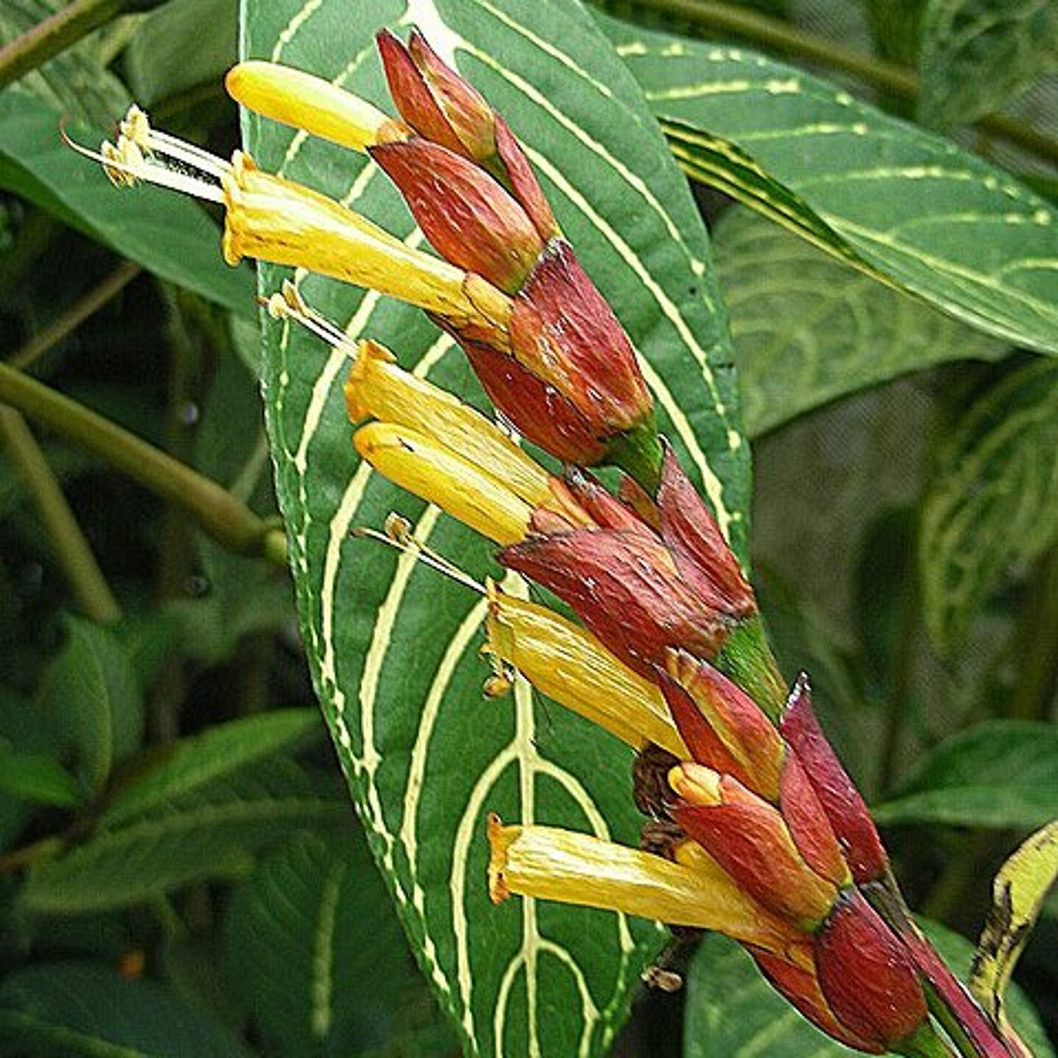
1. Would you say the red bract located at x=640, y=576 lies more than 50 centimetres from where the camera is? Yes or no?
no
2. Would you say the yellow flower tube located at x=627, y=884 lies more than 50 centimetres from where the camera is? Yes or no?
no
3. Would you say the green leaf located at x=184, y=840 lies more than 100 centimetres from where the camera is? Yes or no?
no
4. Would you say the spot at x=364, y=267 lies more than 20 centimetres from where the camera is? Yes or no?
yes
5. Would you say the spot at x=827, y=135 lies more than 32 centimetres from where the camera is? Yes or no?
yes
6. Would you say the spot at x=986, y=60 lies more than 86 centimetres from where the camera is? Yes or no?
no
